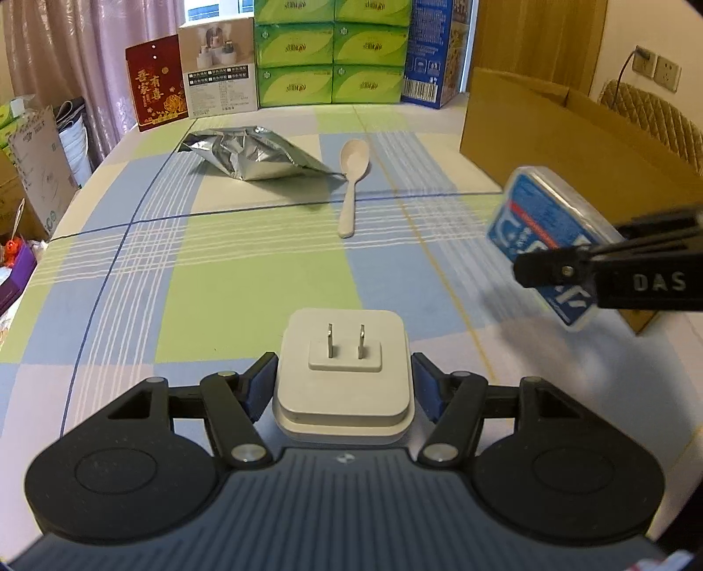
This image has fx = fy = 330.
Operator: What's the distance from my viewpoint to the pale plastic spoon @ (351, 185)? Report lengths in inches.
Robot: Approx. 13.4 inches.
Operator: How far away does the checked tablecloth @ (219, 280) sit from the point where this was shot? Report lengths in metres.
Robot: Approx. 0.246 metres.
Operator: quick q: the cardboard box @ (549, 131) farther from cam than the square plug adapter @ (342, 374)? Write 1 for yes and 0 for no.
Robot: 1
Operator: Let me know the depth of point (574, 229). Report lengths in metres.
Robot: Approx. 0.131 metres.
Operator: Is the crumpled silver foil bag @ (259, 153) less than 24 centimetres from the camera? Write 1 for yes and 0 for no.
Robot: 0
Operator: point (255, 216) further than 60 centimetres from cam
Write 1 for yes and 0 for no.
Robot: 0
